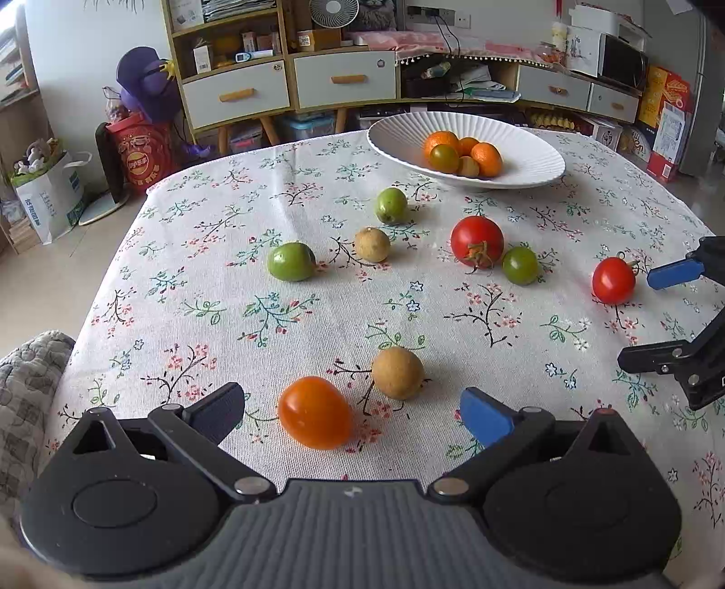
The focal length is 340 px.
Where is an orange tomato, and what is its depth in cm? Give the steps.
Location: (315, 412)
Endpoints: (287, 387), (345, 444)
Size in the image = √((345 - 287)² + (444 - 387)²) = 81 px
True size ≈ 3.7 cm
Distance = focal length · true size / size in the image = 340 · 3.7 / 81 = 15.5 cm
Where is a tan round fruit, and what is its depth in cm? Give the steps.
Location: (398, 373)
Endpoints: (372, 364), (423, 382)
Size in the image = √((423 - 372)² + (382 - 364)²) = 54 px
True size ≈ 2.7 cm
Distance = focal length · true size / size in the image = 340 · 2.7 / 54 = 17.0 cm
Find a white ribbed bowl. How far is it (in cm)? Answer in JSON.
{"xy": [399, 132], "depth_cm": 34.4}
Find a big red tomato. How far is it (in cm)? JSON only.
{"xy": [477, 241], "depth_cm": 21.2}
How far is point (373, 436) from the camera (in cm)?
15.7
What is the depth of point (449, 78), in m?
1.034
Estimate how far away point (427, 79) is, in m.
1.007
